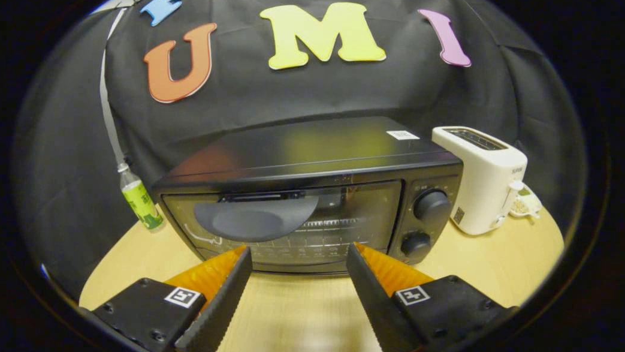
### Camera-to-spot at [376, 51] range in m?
0.444

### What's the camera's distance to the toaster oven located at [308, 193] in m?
0.160

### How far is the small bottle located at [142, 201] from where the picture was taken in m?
0.318

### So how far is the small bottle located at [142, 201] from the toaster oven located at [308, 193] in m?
0.418

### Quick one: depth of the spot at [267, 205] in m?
0.146

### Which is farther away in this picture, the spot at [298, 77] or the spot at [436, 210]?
spot at [298, 77]

